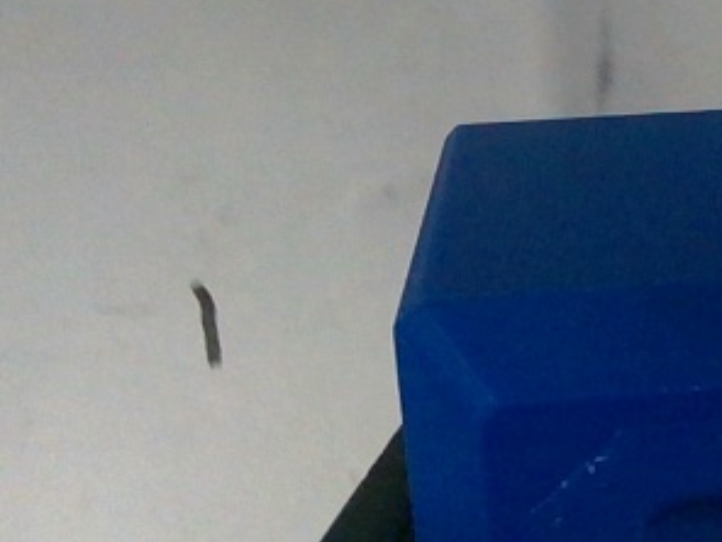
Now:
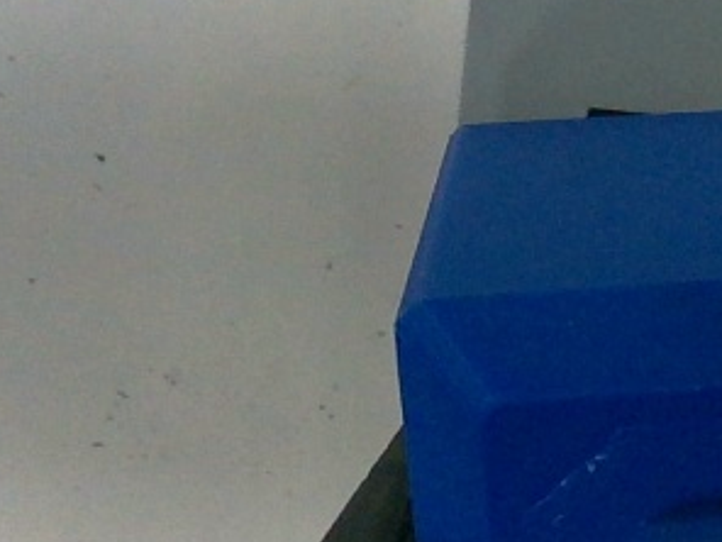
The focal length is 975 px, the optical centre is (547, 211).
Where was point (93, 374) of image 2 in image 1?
out of view
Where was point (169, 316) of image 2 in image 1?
out of view
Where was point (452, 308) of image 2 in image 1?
on the gripper
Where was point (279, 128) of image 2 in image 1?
out of view
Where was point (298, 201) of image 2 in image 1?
out of view
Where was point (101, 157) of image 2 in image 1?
out of view
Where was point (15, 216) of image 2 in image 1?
out of view
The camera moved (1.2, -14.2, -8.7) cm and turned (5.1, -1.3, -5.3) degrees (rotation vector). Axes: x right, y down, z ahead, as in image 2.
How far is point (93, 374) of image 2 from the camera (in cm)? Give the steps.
In image 1: out of view, so can't triangulate
Depth ≈ 23.4 cm
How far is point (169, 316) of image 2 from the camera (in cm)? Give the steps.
In image 1: out of view, so can't triangulate
Depth ≈ 23.3 cm
